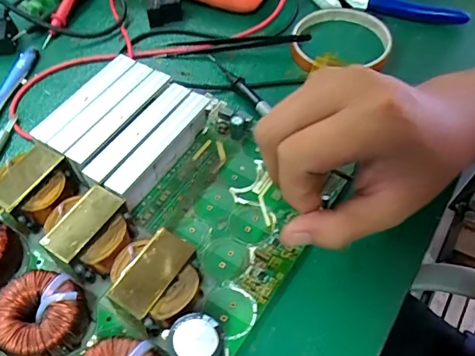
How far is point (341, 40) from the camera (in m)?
0.362
